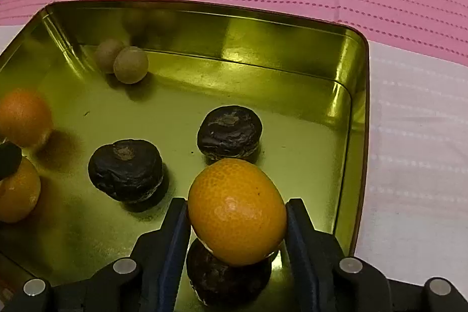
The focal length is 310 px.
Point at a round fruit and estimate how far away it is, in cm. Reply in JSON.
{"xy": [236, 209], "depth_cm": 10.3}
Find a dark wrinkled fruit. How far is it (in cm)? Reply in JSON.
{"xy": [124, 168], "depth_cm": 14.2}
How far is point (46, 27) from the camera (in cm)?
20.6
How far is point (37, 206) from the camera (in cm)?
16.4
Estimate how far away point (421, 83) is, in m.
0.19
